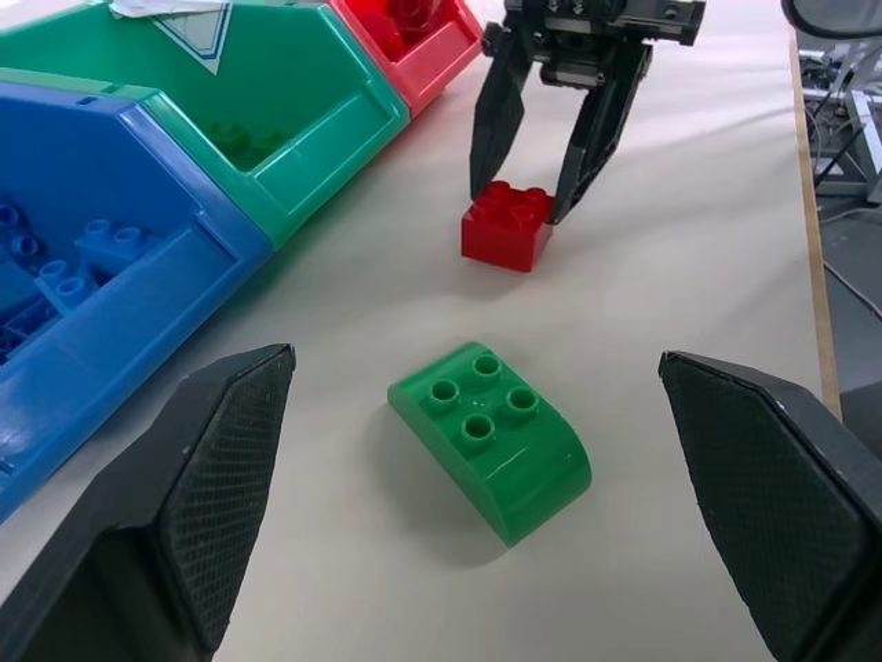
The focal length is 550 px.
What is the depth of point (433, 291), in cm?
22.3
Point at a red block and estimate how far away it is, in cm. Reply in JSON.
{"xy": [506, 231], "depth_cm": 21.8}
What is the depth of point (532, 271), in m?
0.226
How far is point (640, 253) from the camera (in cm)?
22.8
